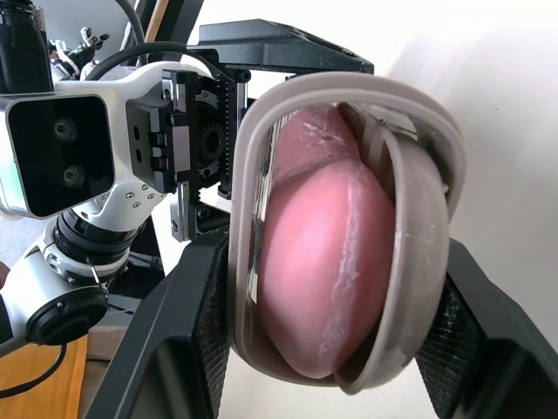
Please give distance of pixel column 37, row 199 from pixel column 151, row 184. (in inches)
Close to 1.6 in.
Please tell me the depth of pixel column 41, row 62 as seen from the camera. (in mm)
It's about 117 mm away.
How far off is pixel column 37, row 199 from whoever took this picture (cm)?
Its depth is about 11.4 cm.
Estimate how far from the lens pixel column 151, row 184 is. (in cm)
It's about 14.1 cm away.
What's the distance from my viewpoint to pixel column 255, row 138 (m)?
0.063 m, roughly.
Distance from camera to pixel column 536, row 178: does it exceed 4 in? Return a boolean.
True
